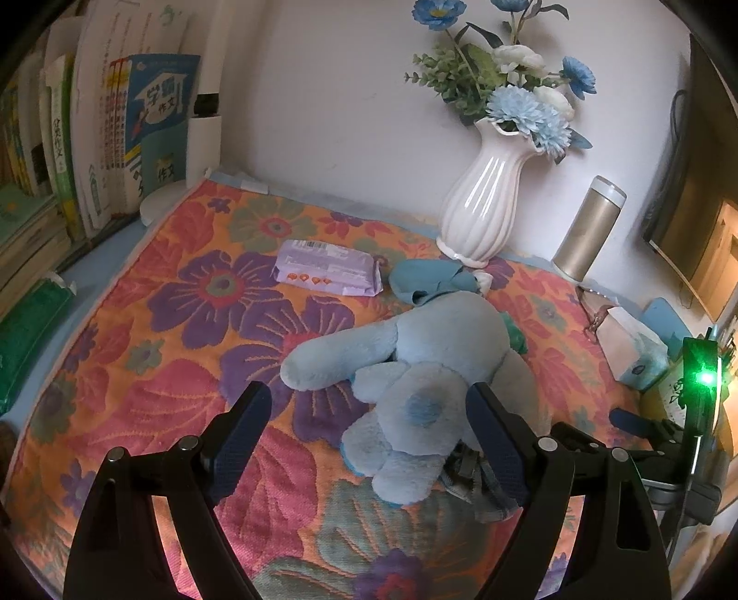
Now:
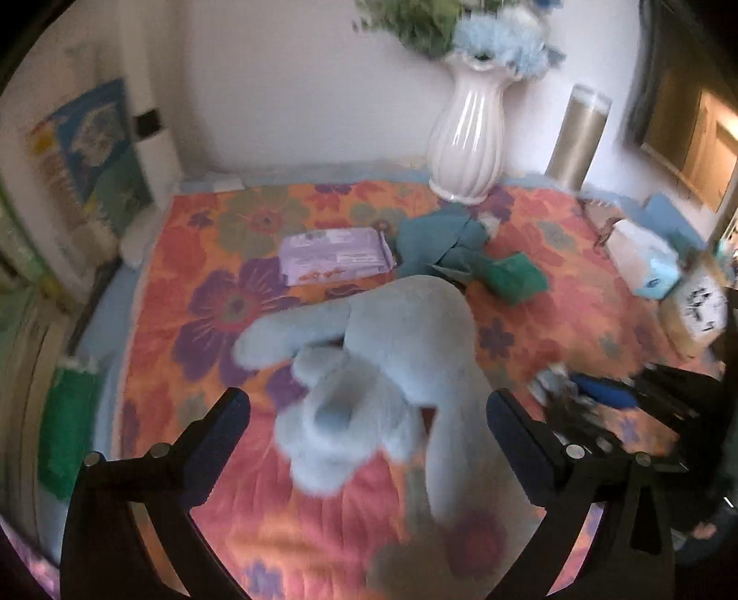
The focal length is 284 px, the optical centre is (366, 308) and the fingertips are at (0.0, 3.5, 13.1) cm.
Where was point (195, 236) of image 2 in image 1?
[209, 216]
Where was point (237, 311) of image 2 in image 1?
[222, 288]
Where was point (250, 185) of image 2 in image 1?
[273, 193]
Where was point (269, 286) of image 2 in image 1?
[259, 277]
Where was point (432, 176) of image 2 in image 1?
[441, 232]
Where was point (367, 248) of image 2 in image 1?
[360, 268]
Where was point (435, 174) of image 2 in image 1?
[443, 230]
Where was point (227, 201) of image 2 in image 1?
[249, 199]
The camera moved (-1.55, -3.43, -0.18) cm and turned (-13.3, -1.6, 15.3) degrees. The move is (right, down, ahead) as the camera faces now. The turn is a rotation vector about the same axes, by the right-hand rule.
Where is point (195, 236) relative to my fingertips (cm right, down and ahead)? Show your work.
Match in image 1: (209, 216)
Lens distortion: too large to triangulate
Estimated depth ≈ 23.3 cm
Right of the camera ≈ -16.5 cm
Down from the camera ≈ -7.0 cm
From the fingertips = (right, down, depth) − fingertips = (-16.5, -7.0, 23.3) − (0.0, 3.5, 13.1) = (-16.5, -10.5, 10.2) cm
Between the fingers? no
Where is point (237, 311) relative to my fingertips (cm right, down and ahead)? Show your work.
Match in image 1: (222, 288)
Lens distortion: small
Without the rotation = (222, 288) rotated by (13.3, 1.6, -15.3) degrees = (219, 260)
Shift in y = 260 − 311 = -51 px
Pixels from centre = 260 − 308 = -48 px
Depth = (focal length × move down − pixels from centre × move ahead) / shift = (284 × (-3.43) − (-48) × (-0.18)) / (-51) = (-974.12 − 8.64) / (-51) = -982.76 / (-51) = 19.3 cm
Right of the camera ≈ -9.4 cm
Down from the camera ≈ 0.2 cm
From the fingertips = (right, down, depth) − fingertips = (-9.4, 0.2, 19.3) − (0.0, 3.5, 13.1) = (-9.4, -3.3, 6.2) cm
Between the fingers? no
